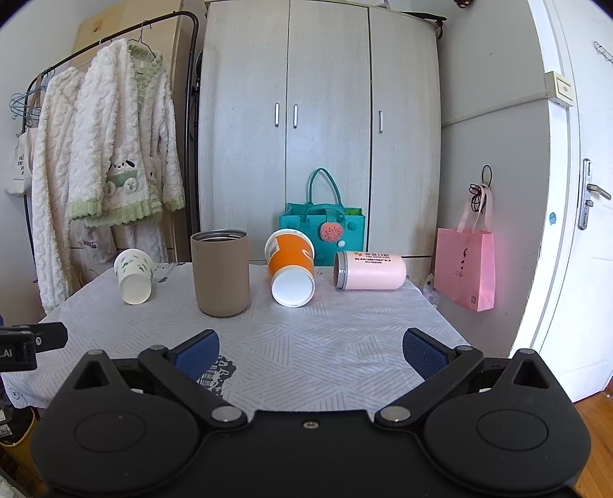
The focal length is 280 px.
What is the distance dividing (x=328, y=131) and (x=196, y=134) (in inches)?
25.52

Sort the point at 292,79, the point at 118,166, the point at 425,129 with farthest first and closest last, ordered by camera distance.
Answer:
the point at 425,129 → the point at 292,79 → the point at 118,166

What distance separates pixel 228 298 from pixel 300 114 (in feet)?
3.016

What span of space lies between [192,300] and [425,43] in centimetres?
141.7

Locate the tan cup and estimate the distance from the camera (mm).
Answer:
(221,272), 330 mm

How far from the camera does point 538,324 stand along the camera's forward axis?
0.662 metres

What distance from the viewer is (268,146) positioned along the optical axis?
102.6 centimetres

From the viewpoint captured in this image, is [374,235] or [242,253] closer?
[242,253]

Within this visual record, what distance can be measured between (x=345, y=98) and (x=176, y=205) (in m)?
0.791

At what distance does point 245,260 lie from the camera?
0.349 metres

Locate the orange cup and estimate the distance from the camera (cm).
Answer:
(291, 276), 37.5 cm

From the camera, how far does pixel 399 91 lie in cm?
101.0

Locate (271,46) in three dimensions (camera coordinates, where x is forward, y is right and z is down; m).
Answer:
(0.886, -0.147, -0.889)

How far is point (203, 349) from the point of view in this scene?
4.35 inches

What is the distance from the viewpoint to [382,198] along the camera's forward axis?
1.152m

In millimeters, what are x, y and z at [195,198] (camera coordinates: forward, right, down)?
(1044, -443, -276)

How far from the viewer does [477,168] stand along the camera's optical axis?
0.896 metres

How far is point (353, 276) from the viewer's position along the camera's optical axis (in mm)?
427

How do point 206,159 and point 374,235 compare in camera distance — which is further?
point 374,235
